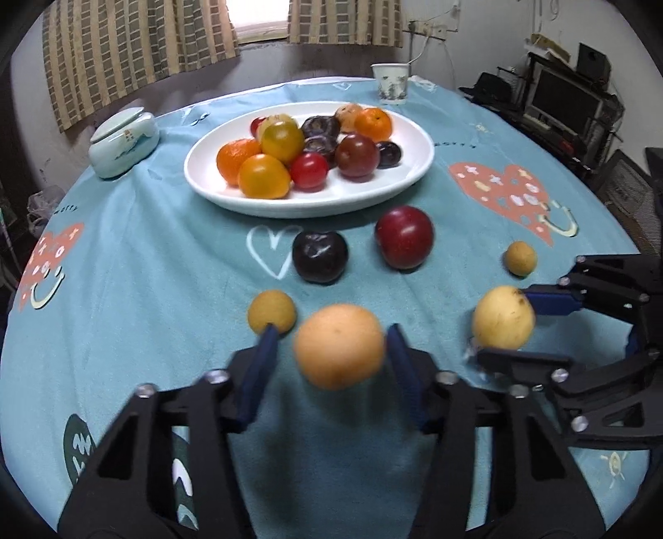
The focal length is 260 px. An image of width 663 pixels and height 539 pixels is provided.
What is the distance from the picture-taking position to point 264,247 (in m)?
0.177

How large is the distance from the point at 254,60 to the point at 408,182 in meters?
1.009

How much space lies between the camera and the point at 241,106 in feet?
1.355

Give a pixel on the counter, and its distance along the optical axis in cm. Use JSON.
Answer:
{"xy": [137, 257], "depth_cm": 17.1}

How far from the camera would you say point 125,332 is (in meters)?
0.129

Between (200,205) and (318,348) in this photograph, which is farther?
(200,205)

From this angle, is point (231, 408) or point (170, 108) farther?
point (170, 108)

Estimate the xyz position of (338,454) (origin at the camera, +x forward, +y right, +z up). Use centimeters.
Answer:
(9.6, 0.3, -9.1)

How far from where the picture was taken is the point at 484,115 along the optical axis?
1.241 ft

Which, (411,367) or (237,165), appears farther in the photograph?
(237,165)

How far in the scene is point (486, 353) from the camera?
0.105 metres

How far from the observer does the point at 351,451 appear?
0.097 m

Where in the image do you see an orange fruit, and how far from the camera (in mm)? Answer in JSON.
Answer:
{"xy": [339, 346], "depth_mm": 107}

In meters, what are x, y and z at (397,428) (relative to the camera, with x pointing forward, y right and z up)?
(0.103, 0.033, -0.082)

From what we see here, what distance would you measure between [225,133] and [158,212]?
13.5cm

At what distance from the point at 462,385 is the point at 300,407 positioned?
79 millimetres

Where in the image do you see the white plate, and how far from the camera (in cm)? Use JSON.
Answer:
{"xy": [408, 183], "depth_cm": 17.3}

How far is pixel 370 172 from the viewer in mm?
211

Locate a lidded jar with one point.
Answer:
[123,142]

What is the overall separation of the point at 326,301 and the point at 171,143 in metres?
0.379

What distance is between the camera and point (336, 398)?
11.5 cm

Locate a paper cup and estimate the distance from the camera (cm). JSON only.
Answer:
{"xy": [390, 83], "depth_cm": 37.2}
